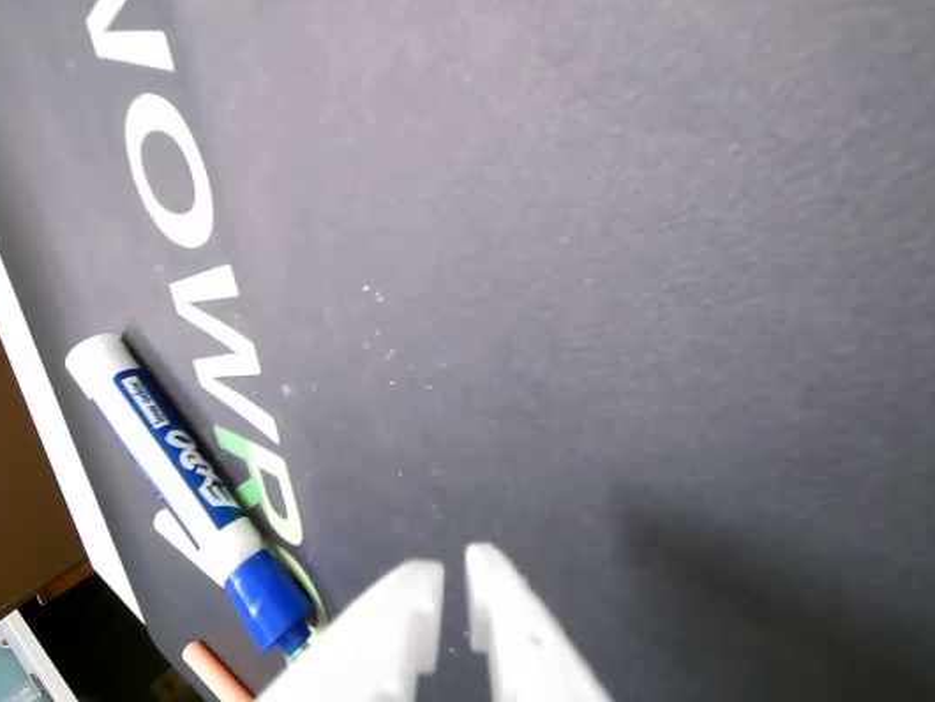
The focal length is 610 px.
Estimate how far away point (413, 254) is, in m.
0.105
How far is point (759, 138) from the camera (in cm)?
6.4
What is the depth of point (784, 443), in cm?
7.3
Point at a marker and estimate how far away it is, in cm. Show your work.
Location: (269, 600)
Edge pixels: (171, 508), (217, 476)
Size in the image = sqrt((217 - 171)**2 + (508 - 476)**2) = 56 px
Real size ~ 1.7 cm
Distance = focal length * real size / size in the image = 610 * 1.7 / 56 = 18.5 cm
